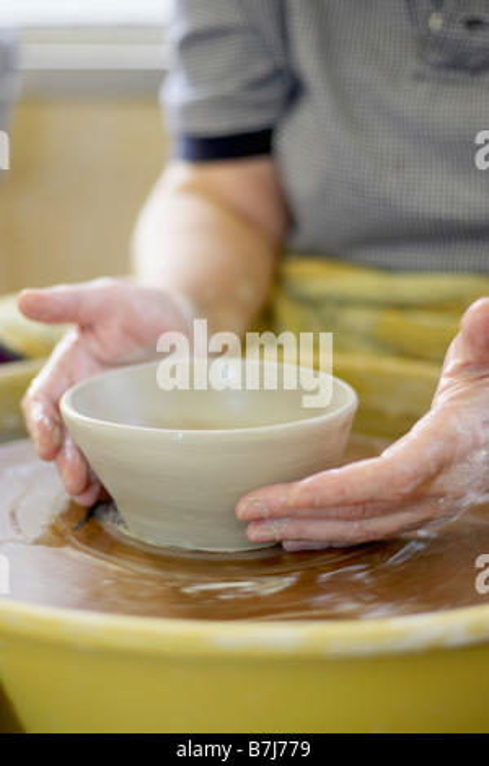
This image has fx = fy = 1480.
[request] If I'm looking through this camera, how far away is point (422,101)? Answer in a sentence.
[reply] The distance between the lens and point (422,101) is 107.0 centimetres.
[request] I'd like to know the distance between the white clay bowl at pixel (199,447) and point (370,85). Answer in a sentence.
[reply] The real-world distance between the white clay bowl at pixel (199,447) and point (370,85) is approximately 44.1 centimetres.
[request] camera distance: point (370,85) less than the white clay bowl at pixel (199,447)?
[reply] No
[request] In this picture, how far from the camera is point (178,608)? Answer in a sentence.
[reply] From the viewpoint of this photo, point (178,608) is 71.6 centimetres away.
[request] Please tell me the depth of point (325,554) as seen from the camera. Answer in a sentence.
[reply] Point (325,554) appears at a camera distance of 77.0 centimetres.
